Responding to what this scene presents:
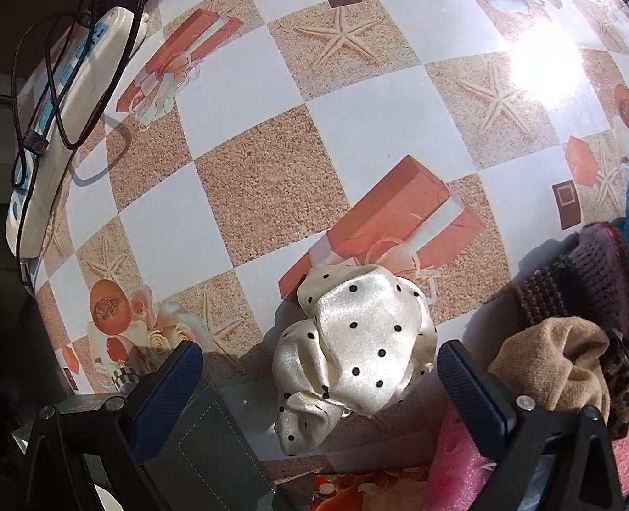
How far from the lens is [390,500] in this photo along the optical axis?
11.3 centimetres

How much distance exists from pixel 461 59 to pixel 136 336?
0.865 feet

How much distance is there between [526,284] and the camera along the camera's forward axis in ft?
0.35

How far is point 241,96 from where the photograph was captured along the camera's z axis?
13.0 centimetres

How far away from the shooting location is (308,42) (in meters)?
0.12

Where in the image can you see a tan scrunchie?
[561, 363]

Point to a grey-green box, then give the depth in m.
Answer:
[207,468], 0.110 m

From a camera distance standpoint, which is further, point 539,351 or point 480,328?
point 480,328

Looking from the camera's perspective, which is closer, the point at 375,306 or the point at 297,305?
the point at 375,306

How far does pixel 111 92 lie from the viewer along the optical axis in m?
0.10

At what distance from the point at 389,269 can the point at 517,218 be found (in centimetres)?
7.4

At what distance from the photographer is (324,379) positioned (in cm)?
7.6

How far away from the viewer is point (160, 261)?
15.0 cm

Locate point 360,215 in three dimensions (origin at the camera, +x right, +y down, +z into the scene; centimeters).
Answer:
(2.1, -1.9, 12.9)

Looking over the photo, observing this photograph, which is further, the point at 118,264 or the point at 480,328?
the point at 118,264

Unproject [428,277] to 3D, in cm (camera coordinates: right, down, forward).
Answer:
(5.4, 1.0, 12.7)

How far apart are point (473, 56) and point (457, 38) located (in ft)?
0.05

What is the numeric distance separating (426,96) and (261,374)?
173 mm

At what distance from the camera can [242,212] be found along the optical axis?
139 millimetres
